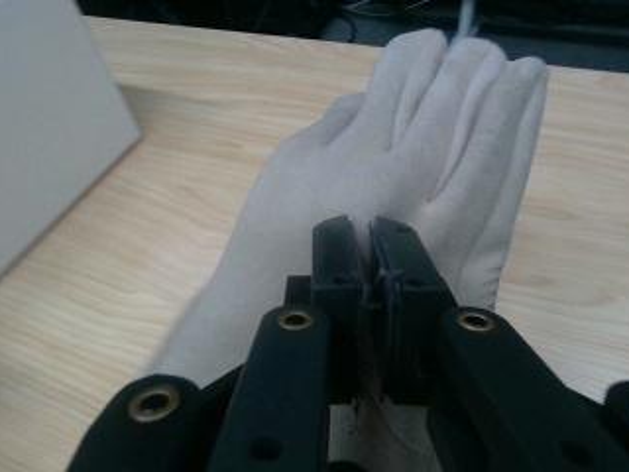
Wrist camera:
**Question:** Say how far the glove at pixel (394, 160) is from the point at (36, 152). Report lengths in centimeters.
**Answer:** I get 28.6 cm.

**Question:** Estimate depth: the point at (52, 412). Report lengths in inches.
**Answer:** It's about 9.4 in away.

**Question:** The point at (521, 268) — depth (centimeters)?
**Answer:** The point at (521, 268) sits about 26.3 cm away.

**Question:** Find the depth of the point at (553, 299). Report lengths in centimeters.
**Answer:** I'd say 24.7 cm.

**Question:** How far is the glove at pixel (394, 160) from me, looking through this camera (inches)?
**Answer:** 4.9 in or so.

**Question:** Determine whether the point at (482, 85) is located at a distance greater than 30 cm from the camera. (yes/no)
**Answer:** No

